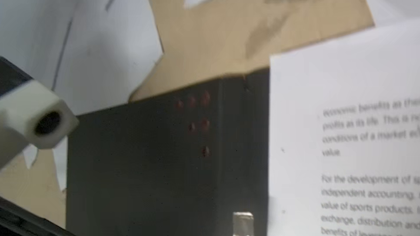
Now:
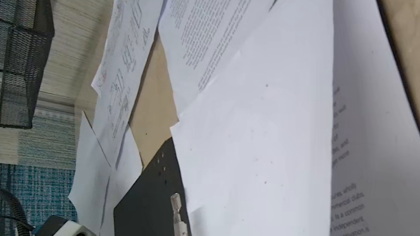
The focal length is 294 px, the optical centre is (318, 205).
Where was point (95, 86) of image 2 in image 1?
out of view
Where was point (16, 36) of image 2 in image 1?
out of view
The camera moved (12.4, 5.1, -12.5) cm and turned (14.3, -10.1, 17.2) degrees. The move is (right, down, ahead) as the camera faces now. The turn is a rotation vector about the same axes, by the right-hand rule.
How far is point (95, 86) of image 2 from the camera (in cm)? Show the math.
In image 1: out of view, so can't triangulate
Depth by eye ≈ 54.5 cm
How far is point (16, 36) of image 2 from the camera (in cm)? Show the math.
In image 1: out of view, so can't triangulate
Depth by eye ≈ 42.6 cm
